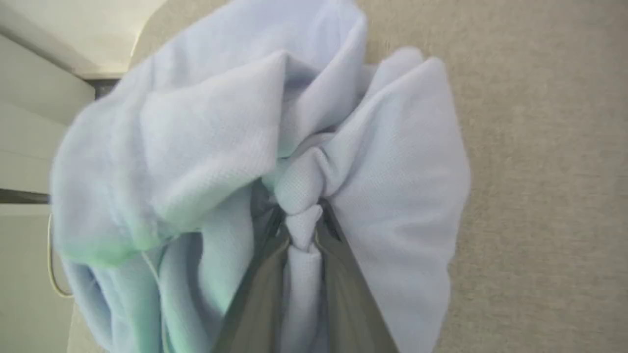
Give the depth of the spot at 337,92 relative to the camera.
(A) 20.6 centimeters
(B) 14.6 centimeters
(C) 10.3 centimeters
C
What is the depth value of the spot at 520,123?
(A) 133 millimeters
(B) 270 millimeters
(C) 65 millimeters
A
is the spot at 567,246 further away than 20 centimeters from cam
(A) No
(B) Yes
A
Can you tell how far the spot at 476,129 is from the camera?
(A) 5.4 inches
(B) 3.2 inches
A
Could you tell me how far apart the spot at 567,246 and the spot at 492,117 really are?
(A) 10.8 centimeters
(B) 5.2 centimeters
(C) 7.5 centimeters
C
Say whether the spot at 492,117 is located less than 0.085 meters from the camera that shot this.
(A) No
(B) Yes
A
